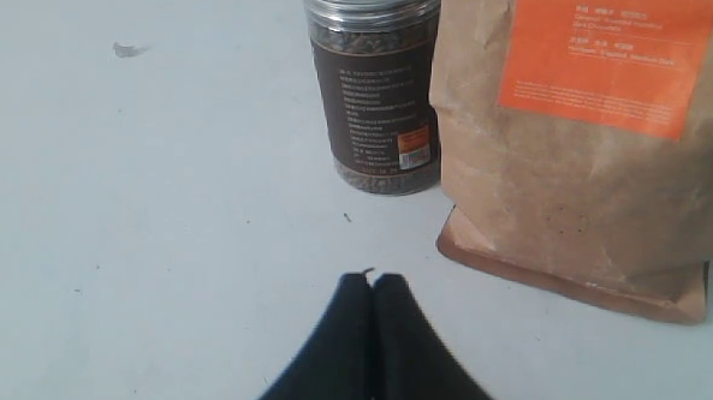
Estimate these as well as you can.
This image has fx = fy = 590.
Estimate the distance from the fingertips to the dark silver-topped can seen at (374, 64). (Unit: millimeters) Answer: That's about 169 mm.
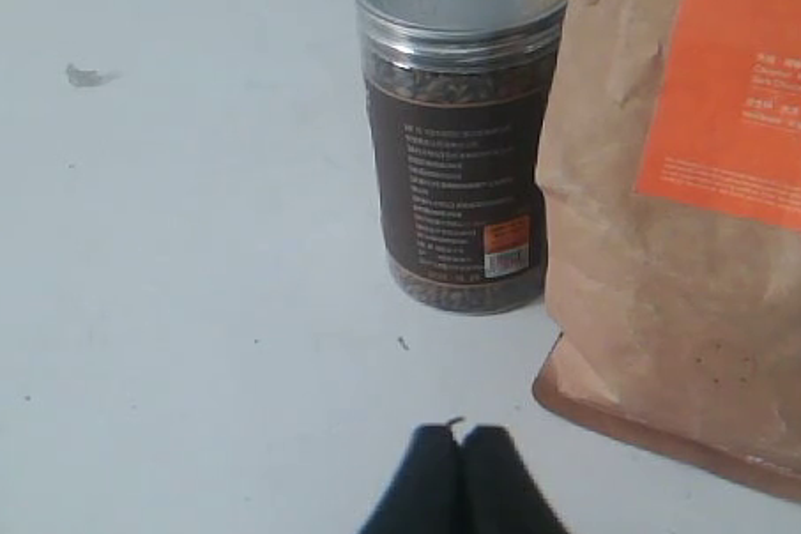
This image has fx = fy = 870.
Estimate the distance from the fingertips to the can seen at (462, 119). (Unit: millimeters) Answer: That's about 168 mm.
